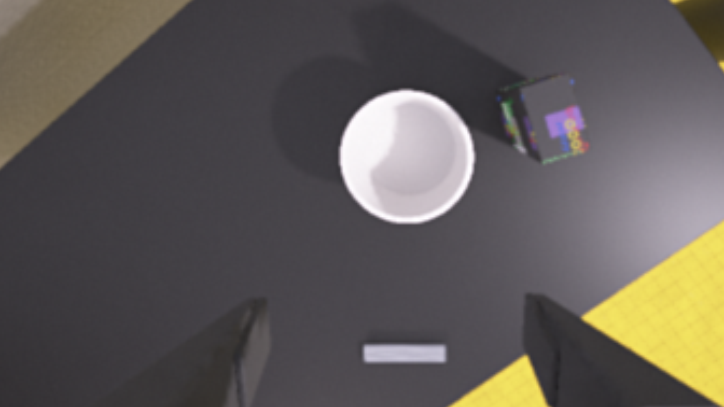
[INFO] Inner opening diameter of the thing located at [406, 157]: 11.4 centimetres
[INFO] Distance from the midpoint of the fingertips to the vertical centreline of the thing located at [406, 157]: 1.5 centimetres
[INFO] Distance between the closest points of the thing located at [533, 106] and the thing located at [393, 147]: 4.3 centimetres
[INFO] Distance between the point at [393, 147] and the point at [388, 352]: 22.9 centimetres
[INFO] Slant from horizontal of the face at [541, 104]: 0 degrees
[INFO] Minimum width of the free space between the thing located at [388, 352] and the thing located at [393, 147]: 16.3 centimetres
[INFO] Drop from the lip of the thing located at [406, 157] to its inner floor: 7.7 centimetres
